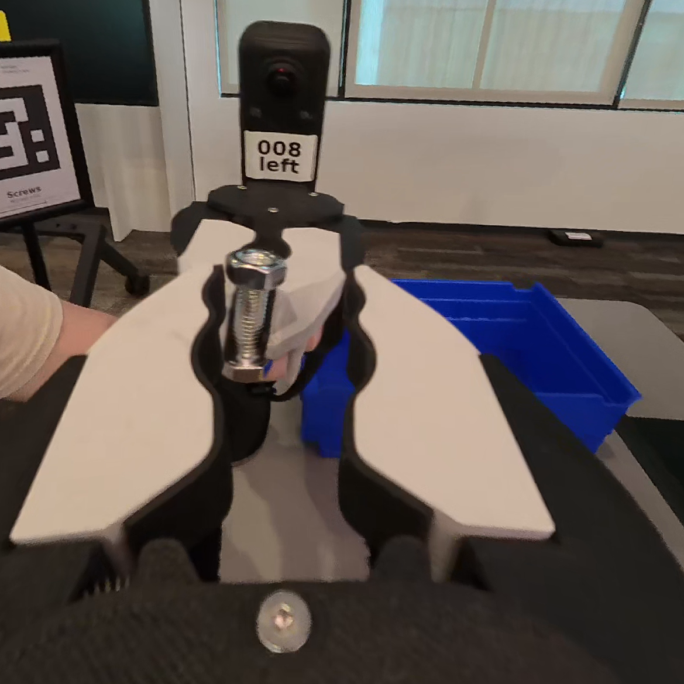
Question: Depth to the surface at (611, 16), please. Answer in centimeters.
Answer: The surface at (611, 16) sits 246.4 cm from the camera.

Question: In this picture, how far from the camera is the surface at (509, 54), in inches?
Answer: Along the camera's viewing axis, the surface at (509, 54) is 100.2 in out.

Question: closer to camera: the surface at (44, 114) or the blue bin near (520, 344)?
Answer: The nearer to the camera, of the surface at (44, 114) and the blue bin near (520, 344), is the blue bin near (520, 344).

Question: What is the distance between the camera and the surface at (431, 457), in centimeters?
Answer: The camera is separated from the surface at (431, 457) by 7.7 cm.

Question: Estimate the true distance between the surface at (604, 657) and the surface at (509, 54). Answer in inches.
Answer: A straight line from the surface at (604, 657) to the surface at (509, 54) would be 122.1 in long.

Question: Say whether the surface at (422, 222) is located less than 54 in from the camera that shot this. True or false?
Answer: false

